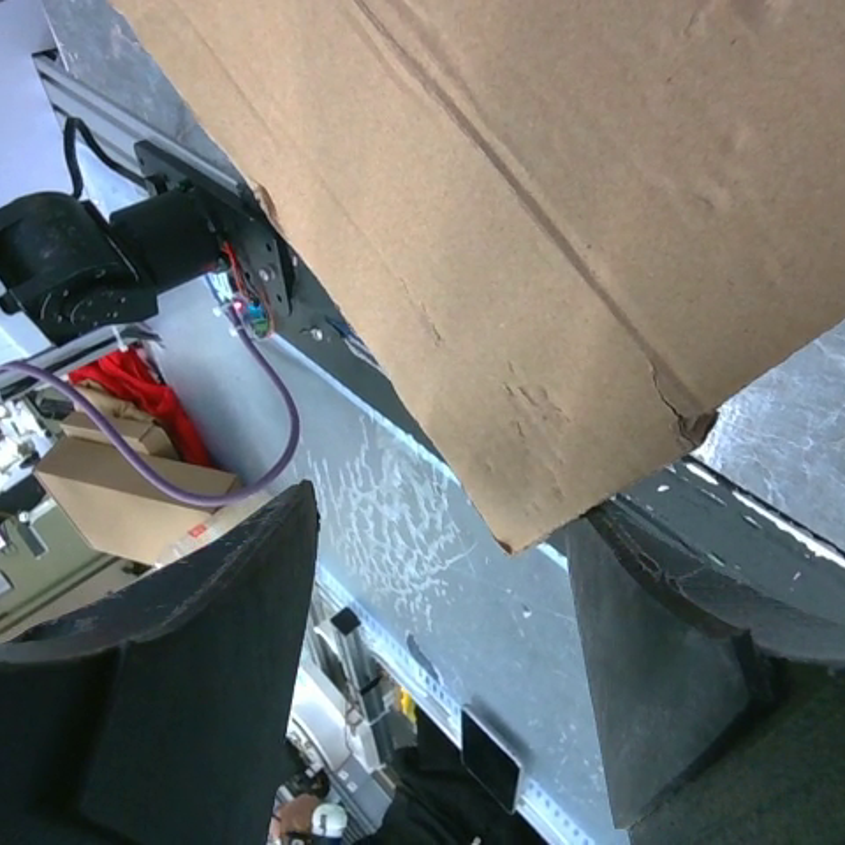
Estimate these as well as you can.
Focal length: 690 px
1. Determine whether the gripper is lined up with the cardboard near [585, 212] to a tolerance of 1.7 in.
No.
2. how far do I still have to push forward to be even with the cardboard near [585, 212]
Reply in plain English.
The forward distance from the fingertips along the gripper's axis to the cardboard near [585, 212] is 0.4 in.
